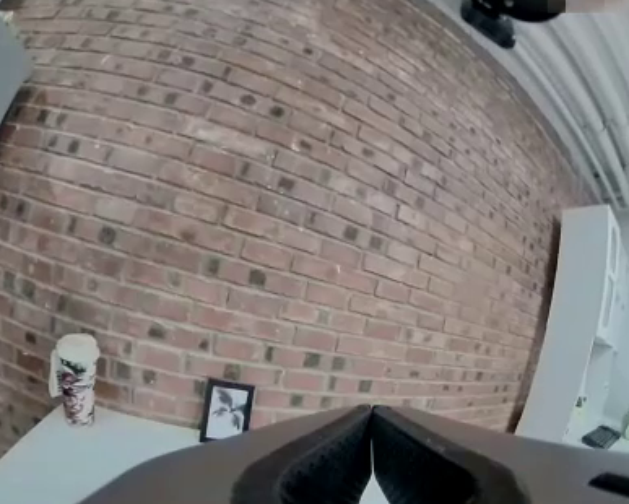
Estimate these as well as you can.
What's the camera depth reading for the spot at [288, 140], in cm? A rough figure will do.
61
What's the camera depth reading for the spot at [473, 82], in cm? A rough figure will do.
83
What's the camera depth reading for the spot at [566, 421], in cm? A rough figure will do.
54
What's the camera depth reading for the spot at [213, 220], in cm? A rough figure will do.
56
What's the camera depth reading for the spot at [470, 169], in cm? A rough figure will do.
78
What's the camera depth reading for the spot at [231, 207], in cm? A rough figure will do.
57
